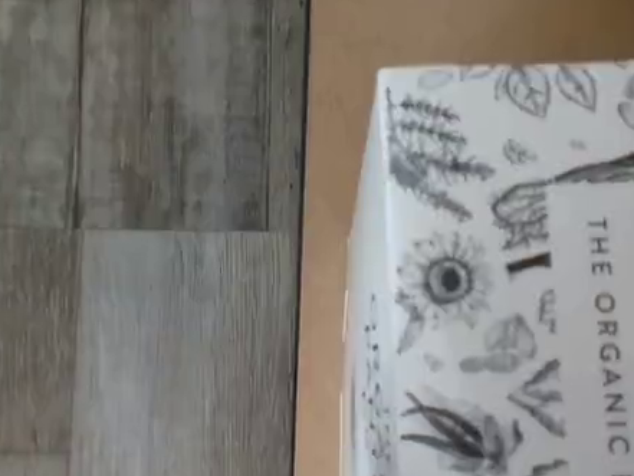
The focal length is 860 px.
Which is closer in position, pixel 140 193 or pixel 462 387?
pixel 462 387

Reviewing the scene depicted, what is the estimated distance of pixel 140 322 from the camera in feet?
1.27

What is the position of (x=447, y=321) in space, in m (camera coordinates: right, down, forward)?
(0.020, 0.013, 0.131)

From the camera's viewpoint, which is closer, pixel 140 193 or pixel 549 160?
pixel 549 160

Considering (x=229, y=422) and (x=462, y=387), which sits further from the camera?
(x=229, y=422)

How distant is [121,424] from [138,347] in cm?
3.4

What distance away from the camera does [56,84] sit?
0.41 metres

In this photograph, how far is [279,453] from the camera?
1.242 feet

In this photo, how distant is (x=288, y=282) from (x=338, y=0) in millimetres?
127

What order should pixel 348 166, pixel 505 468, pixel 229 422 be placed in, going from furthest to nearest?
pixel 229 422 > pixel 348 166 > pixel 505 468

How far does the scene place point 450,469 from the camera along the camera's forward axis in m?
0.13

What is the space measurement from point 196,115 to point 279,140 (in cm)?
4.0

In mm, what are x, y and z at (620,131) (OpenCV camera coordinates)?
(48, -17, 135)

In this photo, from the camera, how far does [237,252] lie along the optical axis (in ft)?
1.29

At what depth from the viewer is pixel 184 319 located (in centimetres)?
38.7

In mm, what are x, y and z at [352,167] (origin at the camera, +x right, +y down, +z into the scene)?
(13, -26, 323)

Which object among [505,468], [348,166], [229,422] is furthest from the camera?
[229,422]

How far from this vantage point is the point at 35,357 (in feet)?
1.26

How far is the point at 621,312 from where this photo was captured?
0.420 feet

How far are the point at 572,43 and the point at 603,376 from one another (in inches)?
9.16

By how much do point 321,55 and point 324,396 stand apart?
128 mm

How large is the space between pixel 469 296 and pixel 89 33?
324mm

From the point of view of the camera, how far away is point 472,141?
136 millimetres
